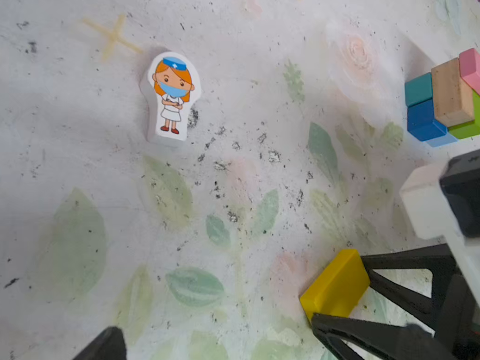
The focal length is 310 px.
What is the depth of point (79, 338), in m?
0.144
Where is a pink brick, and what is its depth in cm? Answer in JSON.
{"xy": [477, 72], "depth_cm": 32.0}
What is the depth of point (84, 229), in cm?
15.4
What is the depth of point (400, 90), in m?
0.372
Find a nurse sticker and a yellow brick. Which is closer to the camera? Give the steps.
Nurse sticker: at (171, 86), depth ≈ 17.9 cm
Yellow brick: at (332, 294), depth ≈ 22.6 cm
Comparison: 17.9 < 22.6
Closer to the camera: nurse sticker
